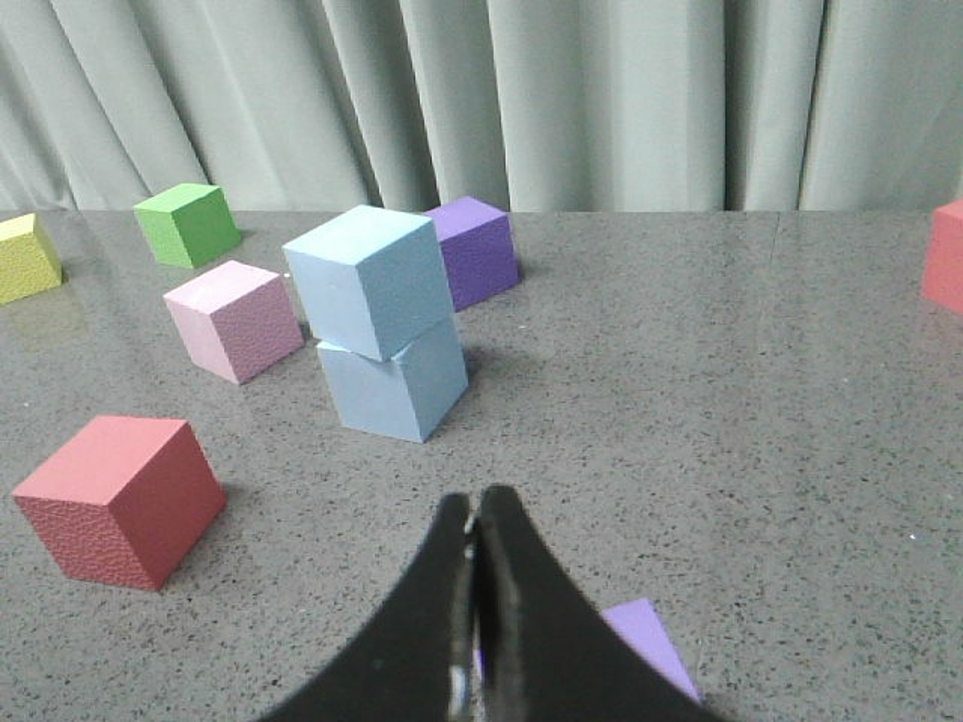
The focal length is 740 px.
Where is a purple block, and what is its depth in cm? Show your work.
Position in the image: (652, 641)
Edges: (622, 604), (700, 693)
Size in the image = sqrt((700 - 622)^2 + (693 - 604)^2) = 118 px
Physical size ≈ 3.6 cm
Distance = focal length * physical size / size in the image = 740 * 3.6 / 118 = 22.6 cm
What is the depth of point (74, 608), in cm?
37.3
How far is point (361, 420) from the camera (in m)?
0.446
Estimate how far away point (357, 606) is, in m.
0.343
